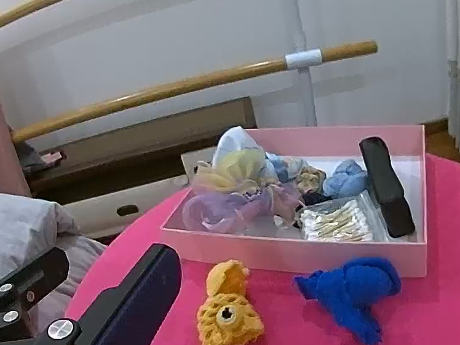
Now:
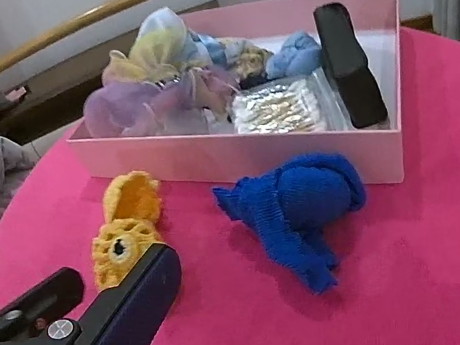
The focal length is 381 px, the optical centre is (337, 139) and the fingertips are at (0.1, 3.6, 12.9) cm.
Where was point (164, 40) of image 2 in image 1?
[247, 161]
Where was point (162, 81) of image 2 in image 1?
[248, 193]
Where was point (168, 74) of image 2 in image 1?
[252, 188]
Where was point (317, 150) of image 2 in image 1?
[368, 255]
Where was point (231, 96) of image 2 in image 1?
[299, 209]
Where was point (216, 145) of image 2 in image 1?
[293, 246]
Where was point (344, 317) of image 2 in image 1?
out of view
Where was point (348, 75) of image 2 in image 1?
[389, 201]
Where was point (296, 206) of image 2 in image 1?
[357, 291]
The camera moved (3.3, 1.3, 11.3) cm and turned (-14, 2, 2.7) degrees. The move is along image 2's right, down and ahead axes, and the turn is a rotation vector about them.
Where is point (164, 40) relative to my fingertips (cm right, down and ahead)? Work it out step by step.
Match in image 1: (247, 161)
Lens distortion: too large to triangulate
Estimated depth ~ 30.3 cm
Right of the camera ~ -15.3 cm
Down from the camera ~ -8.7 cm
From the fingertips = (right, down, depth) - fingertips = (-15.3, -8.7, 30.3) - (0.1, 3.6, 12.9) = (-15.4, -12.3, 17.4) cm
Would the fingertips close on that exact spot? no
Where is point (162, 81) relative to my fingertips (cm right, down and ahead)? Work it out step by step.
Match in image 1: (248, 193)
Lens distortion: too large to triangulate
Estimated depth ~ 28.8 cm
Right of the camera ~ -14.4 cm
Down from the camera ~ -4.8 cm
From the fingertips = (right, down, depth) - fingertips = (-14.4, -4.8, 28.8) - (0.1, 3.6, 12.9) = (-14.5, -8.4, 15.9) cm
Would the fingertips close on that exact spot? no
